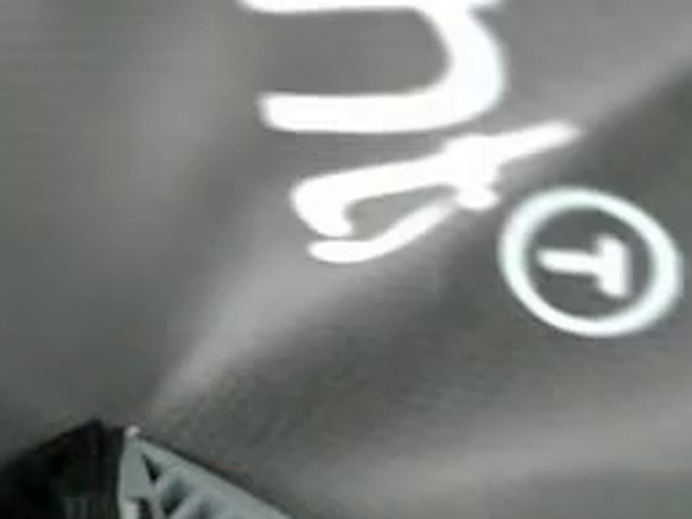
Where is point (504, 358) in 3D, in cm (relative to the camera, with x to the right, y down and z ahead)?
(1.8, 1.1, 14.2)

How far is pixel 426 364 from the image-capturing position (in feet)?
0.460

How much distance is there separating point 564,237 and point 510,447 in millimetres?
25

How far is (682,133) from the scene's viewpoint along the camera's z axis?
13.7cm

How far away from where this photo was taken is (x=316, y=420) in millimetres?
140

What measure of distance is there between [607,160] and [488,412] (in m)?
0.031

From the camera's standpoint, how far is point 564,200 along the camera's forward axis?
0.138m

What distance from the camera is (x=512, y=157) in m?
0.134

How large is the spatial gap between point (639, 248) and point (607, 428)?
2.2cm

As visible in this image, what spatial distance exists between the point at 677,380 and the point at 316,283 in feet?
0.141

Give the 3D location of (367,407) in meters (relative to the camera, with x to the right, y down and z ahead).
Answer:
(0.002, 0.017, 0.140)

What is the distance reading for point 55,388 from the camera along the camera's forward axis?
0.133m

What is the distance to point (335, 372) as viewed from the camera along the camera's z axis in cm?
13.9

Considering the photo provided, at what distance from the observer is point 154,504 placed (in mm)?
112

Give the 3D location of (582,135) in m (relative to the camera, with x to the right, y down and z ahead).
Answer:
(0.025, -0.013, 0.135)

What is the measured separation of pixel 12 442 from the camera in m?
0.133
